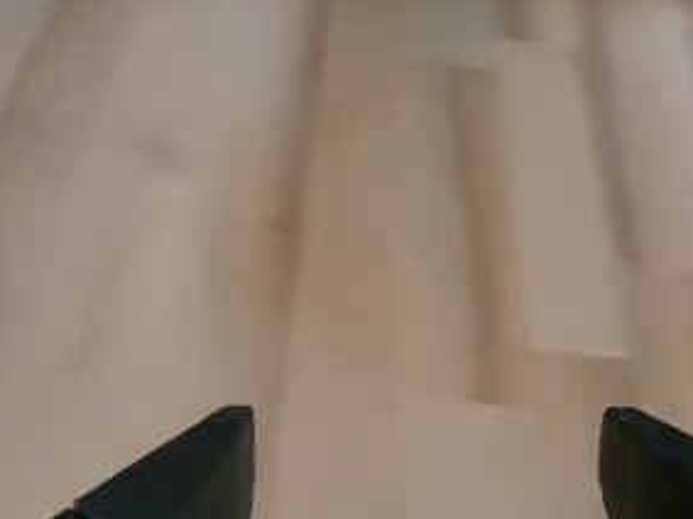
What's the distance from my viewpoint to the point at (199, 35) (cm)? The depth is 40.5 cm.
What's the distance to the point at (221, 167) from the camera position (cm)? The camera is 34.7 cm from the point at (221, 167).
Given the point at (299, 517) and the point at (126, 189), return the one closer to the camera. The nearer one is the point at (299, 517).
